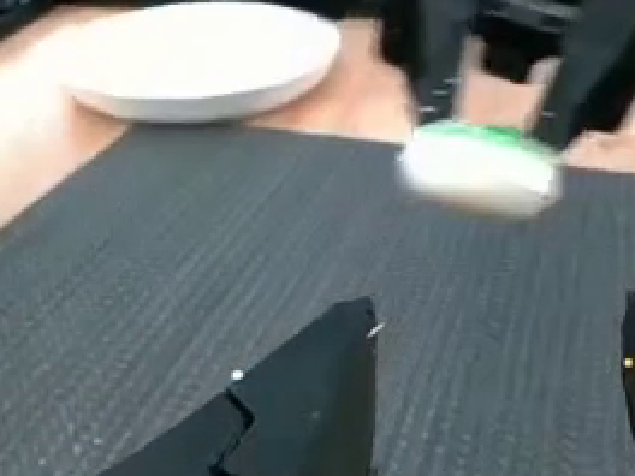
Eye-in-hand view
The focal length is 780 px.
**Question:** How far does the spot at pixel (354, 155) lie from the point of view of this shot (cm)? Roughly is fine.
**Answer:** I'd estimate 46 cm.

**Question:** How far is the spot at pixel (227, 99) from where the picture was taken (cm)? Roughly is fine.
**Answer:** It's about 49 cm away.

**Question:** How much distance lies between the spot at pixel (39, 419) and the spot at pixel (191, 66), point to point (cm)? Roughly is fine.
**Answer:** About 32 cm.

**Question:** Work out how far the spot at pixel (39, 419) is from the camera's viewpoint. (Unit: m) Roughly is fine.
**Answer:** It's 0.30 m away.

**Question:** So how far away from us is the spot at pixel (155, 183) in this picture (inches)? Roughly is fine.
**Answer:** The spot at pixel (155, 183) sits about 17 in away.

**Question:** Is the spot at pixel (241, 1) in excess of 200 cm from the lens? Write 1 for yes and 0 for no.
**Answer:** 0

